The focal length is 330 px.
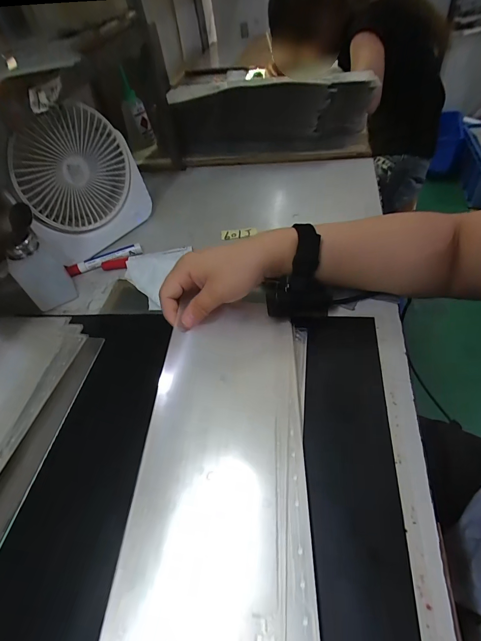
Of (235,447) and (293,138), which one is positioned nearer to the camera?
(235,447)

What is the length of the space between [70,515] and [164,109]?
0.730 m

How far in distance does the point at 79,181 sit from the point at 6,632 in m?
0.610

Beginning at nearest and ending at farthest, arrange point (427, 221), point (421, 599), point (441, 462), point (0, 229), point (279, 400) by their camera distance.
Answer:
point (421, 599), point (279, 400), point (427, 221), point (441, 462), point (0, 229)

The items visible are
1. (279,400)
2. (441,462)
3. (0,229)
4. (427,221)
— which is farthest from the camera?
(0,229)

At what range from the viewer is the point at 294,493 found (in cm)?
25.9

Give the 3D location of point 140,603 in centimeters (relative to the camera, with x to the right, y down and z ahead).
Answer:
(-6.8, 19.2, 22.3)

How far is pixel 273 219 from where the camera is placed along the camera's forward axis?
54.9 centimetres

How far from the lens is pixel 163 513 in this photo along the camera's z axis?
258 millimetres

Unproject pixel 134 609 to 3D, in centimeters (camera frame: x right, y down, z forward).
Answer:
(-7.1, 19.4, 22.1)

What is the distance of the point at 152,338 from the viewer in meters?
0.567

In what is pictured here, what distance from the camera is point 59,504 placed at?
1.716 ft

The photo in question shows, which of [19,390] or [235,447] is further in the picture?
[19,390]

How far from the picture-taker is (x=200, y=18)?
119.9 centimetres

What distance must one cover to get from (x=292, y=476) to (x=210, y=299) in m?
0.184

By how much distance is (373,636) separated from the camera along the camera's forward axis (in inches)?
8.10

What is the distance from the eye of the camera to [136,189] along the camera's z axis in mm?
549

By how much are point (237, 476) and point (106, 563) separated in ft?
1.314

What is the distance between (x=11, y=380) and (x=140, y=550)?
23.5 centimetres

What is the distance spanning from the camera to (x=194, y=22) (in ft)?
3.840

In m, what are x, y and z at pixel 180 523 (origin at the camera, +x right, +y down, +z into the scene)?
(-0.047, 0.158, 0.255)

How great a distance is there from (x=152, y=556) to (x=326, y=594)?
12.4cm

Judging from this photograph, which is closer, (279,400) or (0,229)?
(279,400)
